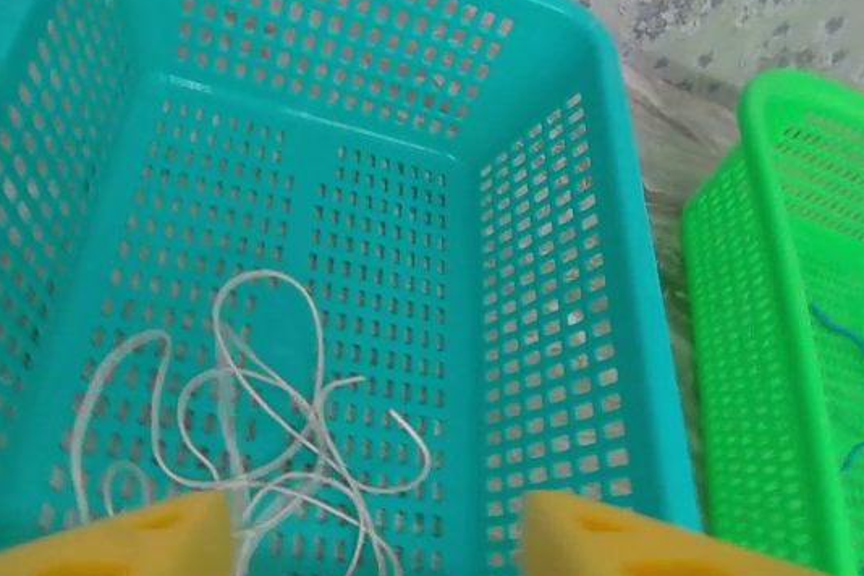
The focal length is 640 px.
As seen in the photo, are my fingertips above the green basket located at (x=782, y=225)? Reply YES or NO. NO.
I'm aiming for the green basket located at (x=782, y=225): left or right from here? Right.
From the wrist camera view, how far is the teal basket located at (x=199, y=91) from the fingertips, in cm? 31.0 cm.
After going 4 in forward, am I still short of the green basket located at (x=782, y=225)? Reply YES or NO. YES.
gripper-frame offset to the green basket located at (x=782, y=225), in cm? Right by 19.8 cm, down by 3.3 cm, forward by 22.3 cm.
